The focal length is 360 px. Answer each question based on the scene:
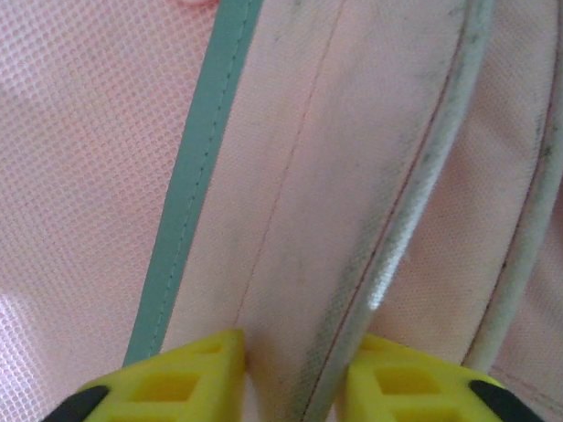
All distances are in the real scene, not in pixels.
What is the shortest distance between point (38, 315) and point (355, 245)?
0.424 feet

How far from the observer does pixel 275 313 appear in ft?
0.293

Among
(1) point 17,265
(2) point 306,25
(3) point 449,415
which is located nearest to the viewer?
(3) point 449,415

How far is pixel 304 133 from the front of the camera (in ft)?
0.283

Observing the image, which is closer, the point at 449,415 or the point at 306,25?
the point at 449,415

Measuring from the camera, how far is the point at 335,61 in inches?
3.20

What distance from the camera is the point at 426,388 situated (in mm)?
68

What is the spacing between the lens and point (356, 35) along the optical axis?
0.256 feet

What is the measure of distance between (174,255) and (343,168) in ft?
0.211

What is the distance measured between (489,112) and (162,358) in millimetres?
108

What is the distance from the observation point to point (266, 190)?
0.309ft

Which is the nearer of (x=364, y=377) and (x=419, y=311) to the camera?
(x=364, y=377)

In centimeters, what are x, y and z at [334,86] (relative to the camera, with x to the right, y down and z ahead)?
(1.2, -2.8, 8.1)

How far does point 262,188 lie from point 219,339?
0.039 metres

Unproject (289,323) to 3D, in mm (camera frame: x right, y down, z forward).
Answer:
(2, 27, 86)

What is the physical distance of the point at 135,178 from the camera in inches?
4.88

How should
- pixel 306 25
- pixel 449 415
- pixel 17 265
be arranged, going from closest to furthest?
pixel 449 415 < pixel 306 25 < pixel 17 265

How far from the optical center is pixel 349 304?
7.5 cm

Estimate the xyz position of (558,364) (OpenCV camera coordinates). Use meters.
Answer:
(0.099, 0.055, 0.127)

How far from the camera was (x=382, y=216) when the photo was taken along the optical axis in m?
0.073

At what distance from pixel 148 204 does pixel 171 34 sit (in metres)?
0.056

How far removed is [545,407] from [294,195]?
4.88 inches

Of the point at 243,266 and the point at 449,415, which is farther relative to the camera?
the point at 243,266
